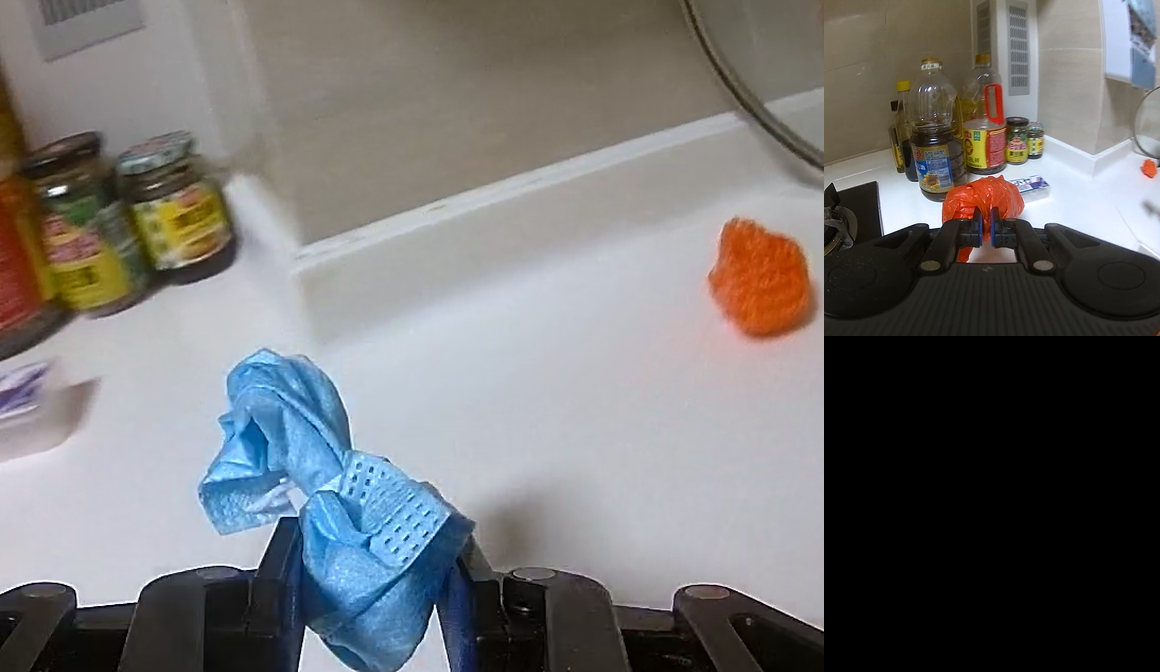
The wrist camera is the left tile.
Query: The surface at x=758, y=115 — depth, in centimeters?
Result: About 47.5 cm.
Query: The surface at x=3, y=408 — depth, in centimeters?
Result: About 40.1 cm.
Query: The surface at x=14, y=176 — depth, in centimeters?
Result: About 50.7 cm.
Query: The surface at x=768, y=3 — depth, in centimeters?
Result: About 48.0 cm.
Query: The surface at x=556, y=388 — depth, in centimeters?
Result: About 37.4 cm.
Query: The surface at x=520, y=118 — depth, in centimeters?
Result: About 44.3 cm.
